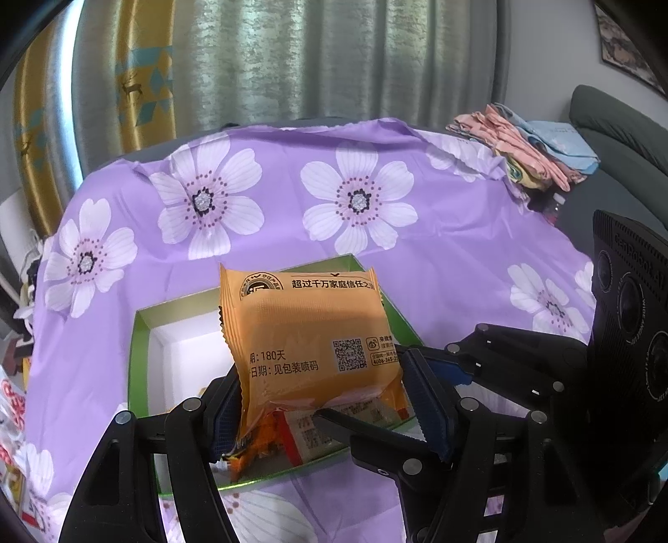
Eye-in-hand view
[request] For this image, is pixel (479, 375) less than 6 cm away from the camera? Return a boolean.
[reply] false
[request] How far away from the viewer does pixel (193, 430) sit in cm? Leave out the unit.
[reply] 5.8
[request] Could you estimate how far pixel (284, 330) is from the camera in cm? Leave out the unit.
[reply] 9.8
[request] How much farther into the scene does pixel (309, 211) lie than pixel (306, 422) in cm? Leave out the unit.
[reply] 30.3
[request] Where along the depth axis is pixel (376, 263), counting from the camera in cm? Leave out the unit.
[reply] 40.6
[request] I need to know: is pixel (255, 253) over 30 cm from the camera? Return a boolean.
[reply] true
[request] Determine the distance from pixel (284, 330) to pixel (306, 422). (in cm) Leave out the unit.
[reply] 10.0
